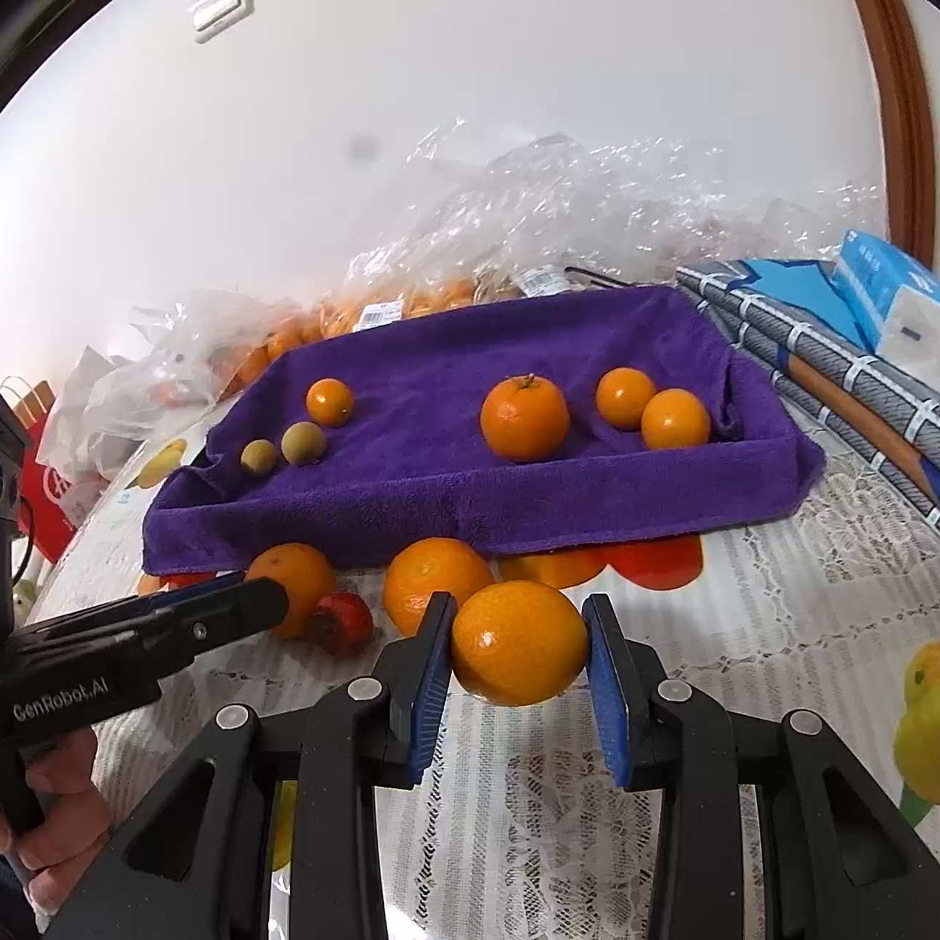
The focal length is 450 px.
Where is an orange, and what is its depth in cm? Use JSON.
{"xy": [517, 638], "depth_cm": 9.5}
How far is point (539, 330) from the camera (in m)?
0.32
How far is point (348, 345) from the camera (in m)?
0.33
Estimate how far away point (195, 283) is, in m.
0.44
